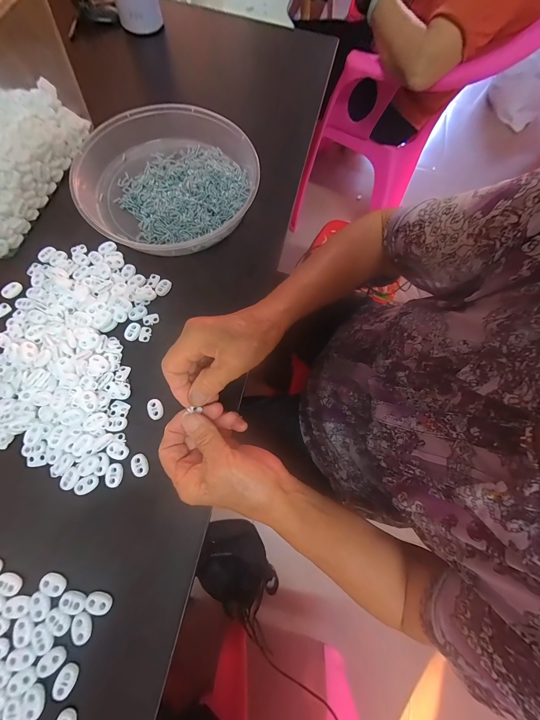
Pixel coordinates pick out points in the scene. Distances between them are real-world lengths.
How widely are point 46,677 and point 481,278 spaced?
0.485 metres

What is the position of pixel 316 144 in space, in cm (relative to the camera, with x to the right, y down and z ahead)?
(17.2, -79.9, 96.4)

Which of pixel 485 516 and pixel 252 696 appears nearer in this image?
pixel 485 516

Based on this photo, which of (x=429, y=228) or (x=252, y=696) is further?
(x=252, y=696)

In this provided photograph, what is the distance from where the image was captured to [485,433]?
0.185 m

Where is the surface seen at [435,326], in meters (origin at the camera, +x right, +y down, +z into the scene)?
(0.157, -0.031, 0.246)

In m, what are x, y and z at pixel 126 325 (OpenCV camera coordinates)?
(-0.171, -0.041, 0.310)

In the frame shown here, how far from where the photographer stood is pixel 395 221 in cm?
27.6

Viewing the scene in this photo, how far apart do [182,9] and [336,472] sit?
931mm

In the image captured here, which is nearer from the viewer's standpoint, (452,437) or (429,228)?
(452,437)

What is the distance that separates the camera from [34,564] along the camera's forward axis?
0.812 ft

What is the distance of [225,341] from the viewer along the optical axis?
0.690 ft

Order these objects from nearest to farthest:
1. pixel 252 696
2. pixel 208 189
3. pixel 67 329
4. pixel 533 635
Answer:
pixel 533 635
pixel 67 329
pixel 208 189
pixel 252 696

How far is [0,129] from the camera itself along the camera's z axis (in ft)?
1.077

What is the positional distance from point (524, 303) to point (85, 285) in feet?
1.380

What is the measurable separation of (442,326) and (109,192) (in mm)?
456

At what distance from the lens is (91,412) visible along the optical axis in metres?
0.274

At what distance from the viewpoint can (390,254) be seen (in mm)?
285

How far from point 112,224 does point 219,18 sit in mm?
545

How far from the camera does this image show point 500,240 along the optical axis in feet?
0.638

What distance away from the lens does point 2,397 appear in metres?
0.276

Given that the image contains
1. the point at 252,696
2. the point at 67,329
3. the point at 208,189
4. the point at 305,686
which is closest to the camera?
the point at 67,329

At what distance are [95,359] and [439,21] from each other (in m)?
0.964
